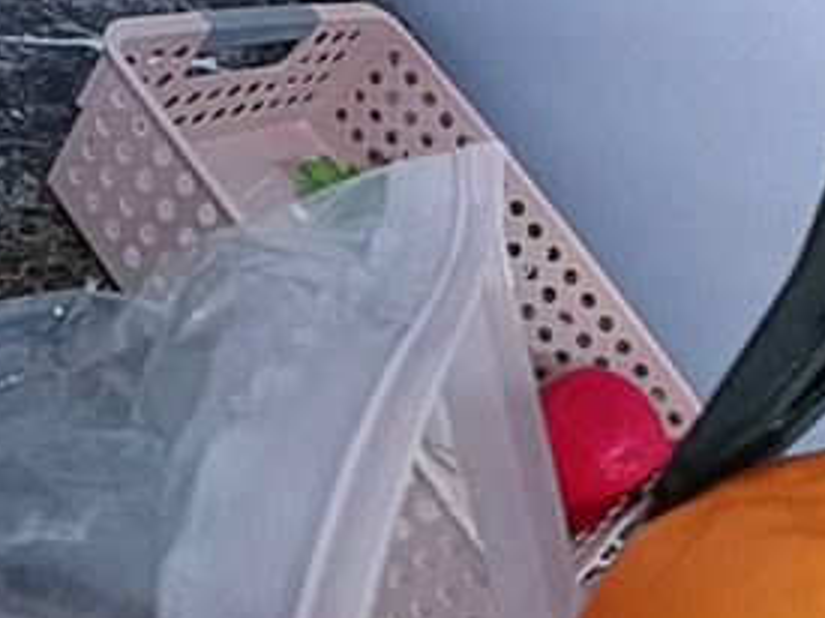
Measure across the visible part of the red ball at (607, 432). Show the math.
True size ≈ 6.3 cm
Endpoints: (593, 370), (622, 499)
Size in pixels = sqrt((622 - 593)^2 + (499 - 370)^2) = 132 px
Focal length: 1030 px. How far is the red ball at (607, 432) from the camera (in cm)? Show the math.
Distance = focal length * true size / size in pixels = 1030 * 6.3 / 132 = 49.2 cm
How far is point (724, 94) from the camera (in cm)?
66.5
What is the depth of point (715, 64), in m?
0.665
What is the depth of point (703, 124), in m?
0.679
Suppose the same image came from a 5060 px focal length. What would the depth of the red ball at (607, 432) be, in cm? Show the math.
Distance = focal length * true size / size in pixels = 5060 * 6.3 / 132 = 241.5 cm
